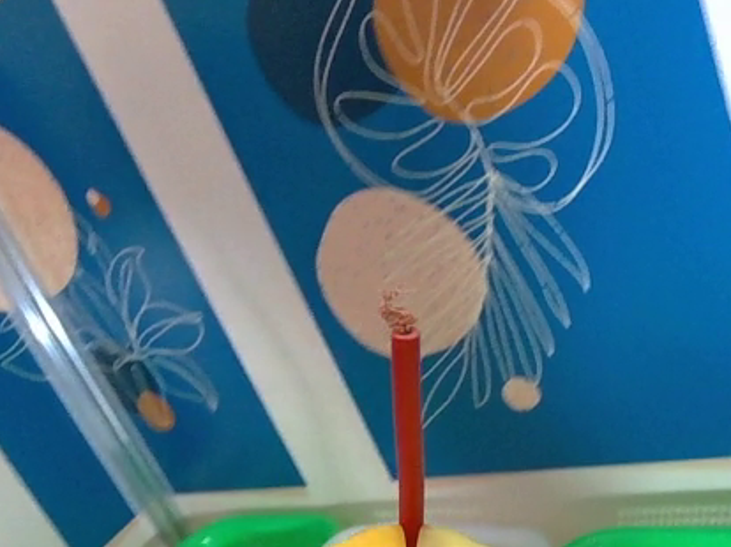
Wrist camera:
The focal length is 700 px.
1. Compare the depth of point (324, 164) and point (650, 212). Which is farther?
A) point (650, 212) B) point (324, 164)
B
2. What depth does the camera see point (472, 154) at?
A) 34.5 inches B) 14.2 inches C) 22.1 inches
C
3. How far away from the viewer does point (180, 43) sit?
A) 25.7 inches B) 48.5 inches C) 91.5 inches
A
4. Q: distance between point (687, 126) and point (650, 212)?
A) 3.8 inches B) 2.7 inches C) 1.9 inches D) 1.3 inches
B
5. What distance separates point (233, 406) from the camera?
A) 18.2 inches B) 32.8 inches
B
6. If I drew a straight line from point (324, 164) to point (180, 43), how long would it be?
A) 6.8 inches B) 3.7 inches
A
